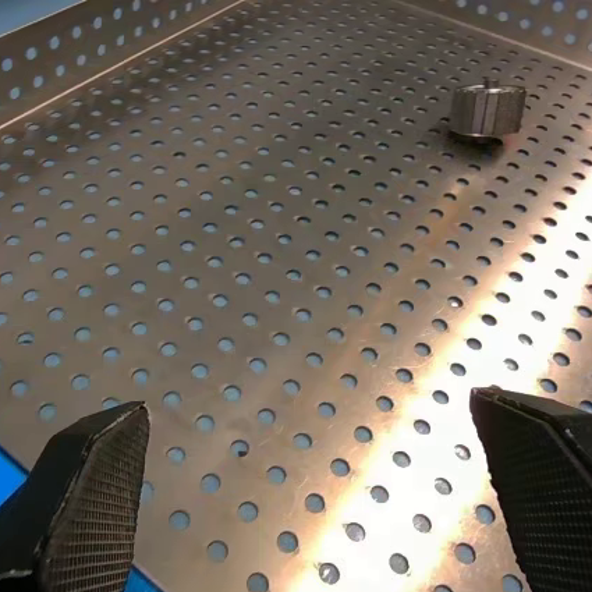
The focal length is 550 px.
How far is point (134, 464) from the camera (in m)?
0.10
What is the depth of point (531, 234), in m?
0.26
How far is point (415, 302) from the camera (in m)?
0.23
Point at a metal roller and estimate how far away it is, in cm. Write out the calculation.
Location: (488, 110)
Endpoints: (451, 103), (523, 113)
Span in pixels = sqrt((523 - 451)^2 + (113 - 103)^2) = 73 px
Real span: about 3.7 cm
Depth = focal length * real span / span in pixels = 550 * 3.7 / 73 = 27.9 cm
